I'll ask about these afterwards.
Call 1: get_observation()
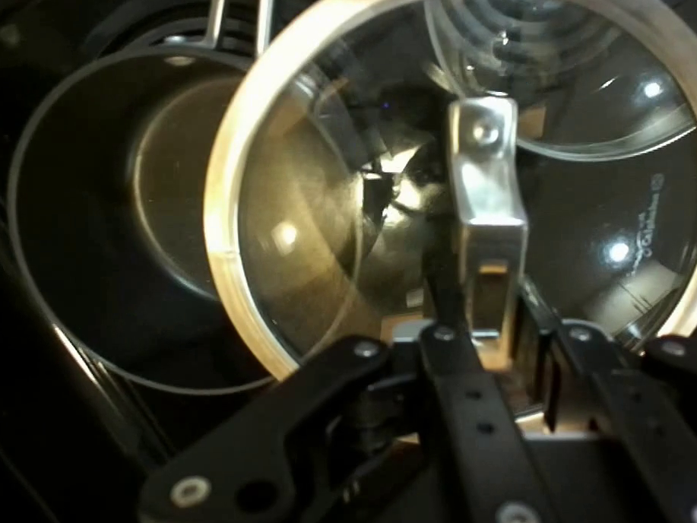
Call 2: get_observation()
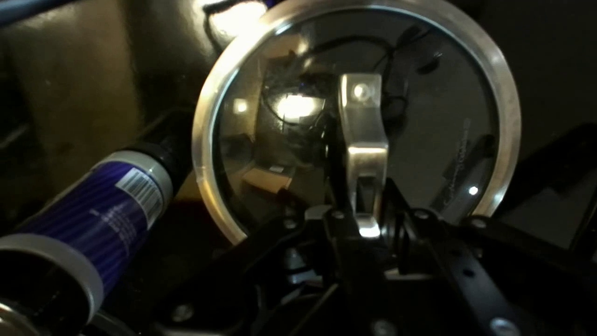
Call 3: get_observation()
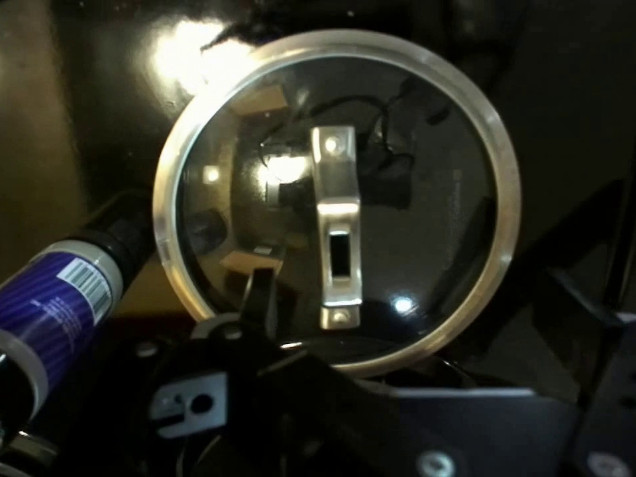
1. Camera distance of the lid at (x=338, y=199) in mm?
207 mm
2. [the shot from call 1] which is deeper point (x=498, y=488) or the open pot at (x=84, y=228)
the open pot at (x=84, y=228)
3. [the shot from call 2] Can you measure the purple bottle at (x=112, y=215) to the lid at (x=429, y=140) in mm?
166 mm
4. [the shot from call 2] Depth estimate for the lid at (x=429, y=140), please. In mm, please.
194 mm
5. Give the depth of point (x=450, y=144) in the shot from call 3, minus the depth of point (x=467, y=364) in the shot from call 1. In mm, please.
114 mm
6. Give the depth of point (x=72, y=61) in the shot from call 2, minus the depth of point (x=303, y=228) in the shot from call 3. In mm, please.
-61 mm
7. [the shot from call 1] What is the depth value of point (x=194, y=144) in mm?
373 mm
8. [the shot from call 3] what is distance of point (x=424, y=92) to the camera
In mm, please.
220 mm
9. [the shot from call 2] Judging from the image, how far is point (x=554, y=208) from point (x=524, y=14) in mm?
120 mm
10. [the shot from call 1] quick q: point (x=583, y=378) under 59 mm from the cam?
no
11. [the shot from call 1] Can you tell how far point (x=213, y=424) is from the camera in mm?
465 mm
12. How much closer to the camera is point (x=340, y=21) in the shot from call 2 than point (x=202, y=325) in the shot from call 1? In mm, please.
202 mm
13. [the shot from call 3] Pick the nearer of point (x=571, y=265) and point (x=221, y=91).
point (x=221, y=91)
